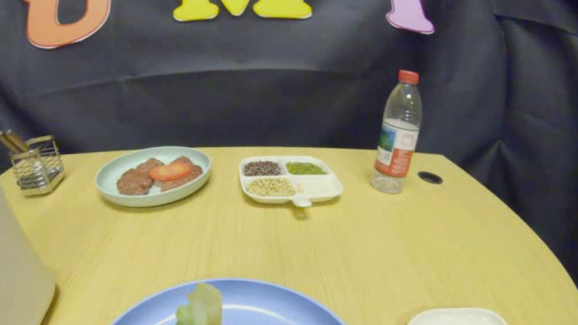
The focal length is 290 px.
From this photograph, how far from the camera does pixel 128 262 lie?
274 mm

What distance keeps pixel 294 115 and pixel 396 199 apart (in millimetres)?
397

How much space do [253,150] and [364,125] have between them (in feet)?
1.158

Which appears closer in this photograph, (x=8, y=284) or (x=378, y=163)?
(x=8, y=284)

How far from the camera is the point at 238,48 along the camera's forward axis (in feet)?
2.204

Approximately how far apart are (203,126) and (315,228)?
1.582ft

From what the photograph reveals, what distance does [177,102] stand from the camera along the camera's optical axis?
68.6cm

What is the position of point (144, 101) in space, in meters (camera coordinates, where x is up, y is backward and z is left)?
(0.198, -0.664, 0.363)

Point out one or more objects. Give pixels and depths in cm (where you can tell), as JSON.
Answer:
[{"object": "counter", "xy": [362, 244], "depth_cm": 35.0}, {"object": "leafy greens", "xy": [199, 312]}, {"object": "blue plate", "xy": [326, 324], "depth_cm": 18.9}]

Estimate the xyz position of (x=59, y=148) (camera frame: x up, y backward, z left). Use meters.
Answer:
(0.081, -0.636, 0.651)

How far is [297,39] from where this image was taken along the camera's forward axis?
0.690 metres

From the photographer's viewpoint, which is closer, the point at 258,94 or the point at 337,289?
the point at 337,289

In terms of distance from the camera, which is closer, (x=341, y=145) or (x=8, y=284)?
(x=8, y=284)

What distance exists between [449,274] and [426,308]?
79mm

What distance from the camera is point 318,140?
0.806 metres

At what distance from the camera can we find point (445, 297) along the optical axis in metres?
0.258

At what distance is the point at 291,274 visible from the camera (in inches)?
11.34

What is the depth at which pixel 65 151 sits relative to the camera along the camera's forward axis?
0.646m
